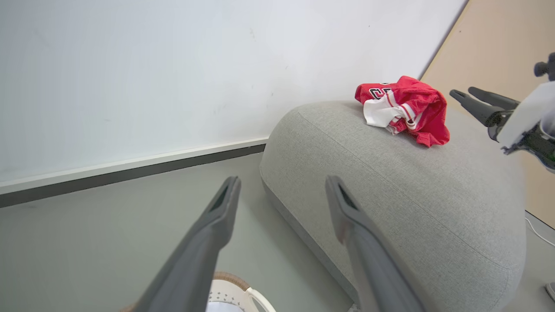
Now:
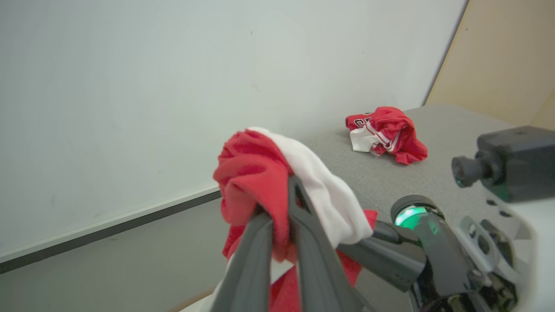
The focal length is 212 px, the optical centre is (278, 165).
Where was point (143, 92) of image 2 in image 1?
out of view
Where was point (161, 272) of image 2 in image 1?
[98, 257]
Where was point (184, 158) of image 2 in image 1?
[145, 107]
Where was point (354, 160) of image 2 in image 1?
[370, 134]
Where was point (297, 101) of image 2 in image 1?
[295, 64]
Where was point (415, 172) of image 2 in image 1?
[437, 157]
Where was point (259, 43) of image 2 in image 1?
out of view
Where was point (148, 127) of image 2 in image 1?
[94, 48]
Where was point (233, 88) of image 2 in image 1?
[223, 22]
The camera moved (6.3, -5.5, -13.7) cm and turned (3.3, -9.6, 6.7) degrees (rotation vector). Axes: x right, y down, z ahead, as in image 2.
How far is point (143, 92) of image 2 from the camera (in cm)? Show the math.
Match in image 1: out of view, so can't triangulate
Estimated depth ≈ 54.5 cm
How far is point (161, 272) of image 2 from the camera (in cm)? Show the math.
Match in image 1: (98, 257)
Lens distortion: too large to triangulate
Estimated depth ≈ 62.3 cm
